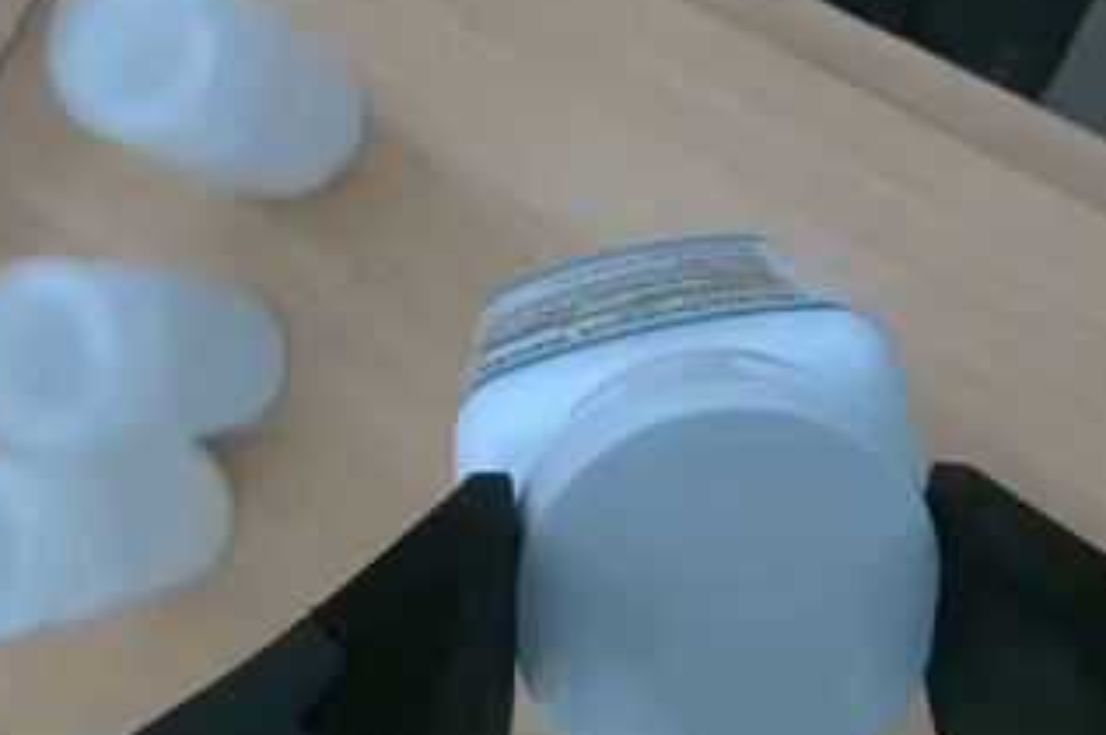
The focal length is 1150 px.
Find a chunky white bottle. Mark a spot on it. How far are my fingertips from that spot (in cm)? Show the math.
Where the fingertips would meet: at (695, 530), depth ≈ 10.9 cm
Chunky white bottle: at (106, 348), depth ≈ 18.4 cm
Ahead = object depth - fingertip depth = 18.4 - 10.9 = 7.5 cm
Right of the fingertips ≈ -8.8 cm
Down from the fingertips ≈ -1.6 cm
Straight-line distance = √(ahead² + right² + down²) = √(7.5² + (-8.8)² + (-1.6)²) = 11.7 cm
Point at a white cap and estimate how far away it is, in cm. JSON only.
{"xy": [729, 537], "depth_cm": 9.6}
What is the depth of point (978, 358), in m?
0.21
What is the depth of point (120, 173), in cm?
24.9
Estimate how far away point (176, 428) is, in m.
0.21
